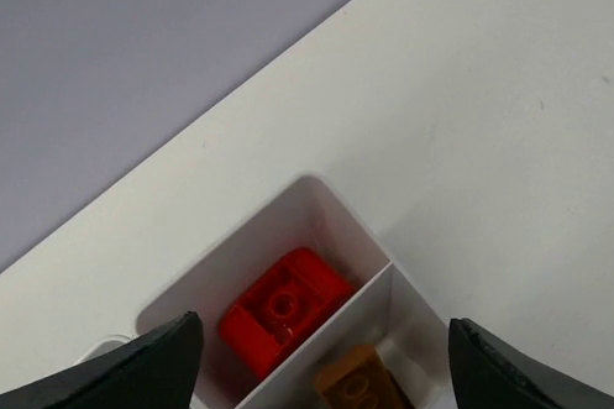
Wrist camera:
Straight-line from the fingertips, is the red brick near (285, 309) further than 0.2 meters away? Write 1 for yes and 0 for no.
0
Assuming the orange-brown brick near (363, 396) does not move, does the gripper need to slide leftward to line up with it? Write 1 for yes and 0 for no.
0
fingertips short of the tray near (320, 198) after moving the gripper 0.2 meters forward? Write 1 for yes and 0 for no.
0
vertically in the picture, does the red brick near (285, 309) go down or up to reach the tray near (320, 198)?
Up.
